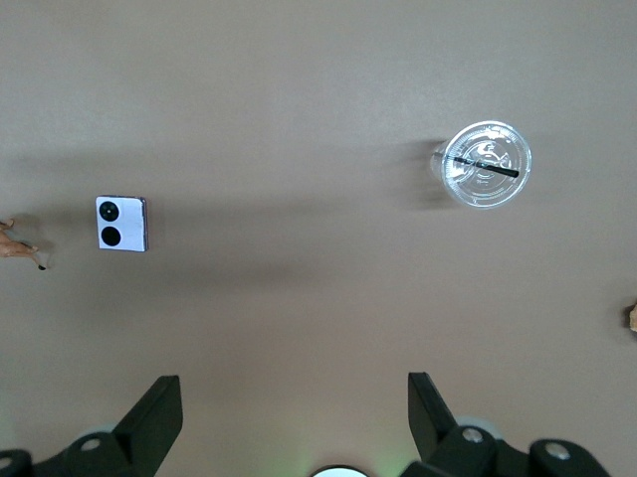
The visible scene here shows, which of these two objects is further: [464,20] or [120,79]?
[120,79]

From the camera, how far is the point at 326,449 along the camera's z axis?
0.691 metres

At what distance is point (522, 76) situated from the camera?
53.4cm

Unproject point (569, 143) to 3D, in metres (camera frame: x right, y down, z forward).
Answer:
(0.358, -0.139, 0.550)

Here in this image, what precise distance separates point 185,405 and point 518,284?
0.605 meters

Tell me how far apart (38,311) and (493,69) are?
2.719 ft

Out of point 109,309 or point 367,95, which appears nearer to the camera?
point 367,95

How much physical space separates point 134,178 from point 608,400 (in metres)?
0.853

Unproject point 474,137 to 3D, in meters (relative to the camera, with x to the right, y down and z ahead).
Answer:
(0.181, -0.121, 0.452)

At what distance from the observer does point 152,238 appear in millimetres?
620

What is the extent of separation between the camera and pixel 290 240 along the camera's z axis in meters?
0.608

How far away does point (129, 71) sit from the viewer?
56.4 cm

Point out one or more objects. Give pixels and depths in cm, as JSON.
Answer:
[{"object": "phone", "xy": [121, 222], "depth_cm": 59.7}]

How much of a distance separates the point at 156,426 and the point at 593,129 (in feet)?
2.123

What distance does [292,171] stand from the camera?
0.583 m

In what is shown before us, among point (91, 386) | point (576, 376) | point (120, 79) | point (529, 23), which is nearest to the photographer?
point (529, 23)

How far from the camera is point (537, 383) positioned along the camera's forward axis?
0.637m

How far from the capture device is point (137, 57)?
0.559 metres
